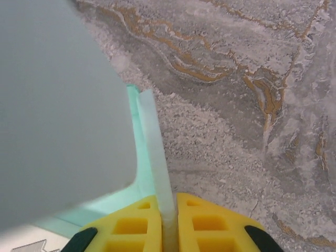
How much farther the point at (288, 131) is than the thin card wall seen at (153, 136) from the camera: 0.039 m.
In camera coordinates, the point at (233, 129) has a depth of 0.121 m.
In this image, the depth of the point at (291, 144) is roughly 0.119 m.
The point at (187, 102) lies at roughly 0.125 m from the camera.
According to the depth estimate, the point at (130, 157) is 0.122 m from the camera.
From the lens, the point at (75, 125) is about 0.123 m away.
